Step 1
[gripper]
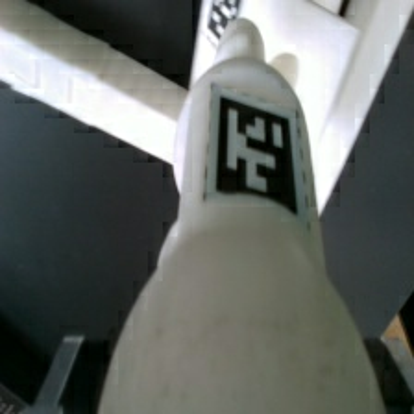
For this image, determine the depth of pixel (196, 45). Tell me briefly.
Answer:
197 mm from the camera.
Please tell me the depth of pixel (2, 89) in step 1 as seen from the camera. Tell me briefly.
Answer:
Depth: 218 mm.
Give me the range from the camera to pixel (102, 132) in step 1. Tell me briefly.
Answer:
232 mm or so.
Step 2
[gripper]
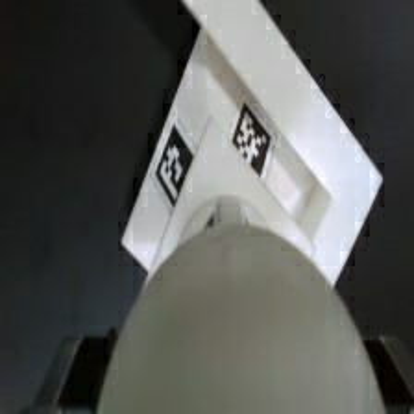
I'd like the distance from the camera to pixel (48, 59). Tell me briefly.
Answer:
I'd estimate 170 mm.
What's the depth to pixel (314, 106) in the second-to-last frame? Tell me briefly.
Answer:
That's 189 mm.
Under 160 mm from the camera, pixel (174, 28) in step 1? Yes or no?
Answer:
no
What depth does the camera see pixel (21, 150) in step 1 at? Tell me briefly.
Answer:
Maybe 238 mm.
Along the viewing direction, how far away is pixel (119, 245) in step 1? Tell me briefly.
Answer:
About 274 mm from the camera.
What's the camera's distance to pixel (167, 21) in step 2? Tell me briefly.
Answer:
It's 169 mm away.
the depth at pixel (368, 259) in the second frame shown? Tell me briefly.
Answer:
That's 196 mm.
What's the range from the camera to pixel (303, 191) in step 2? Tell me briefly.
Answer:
Approximately 176 mm.
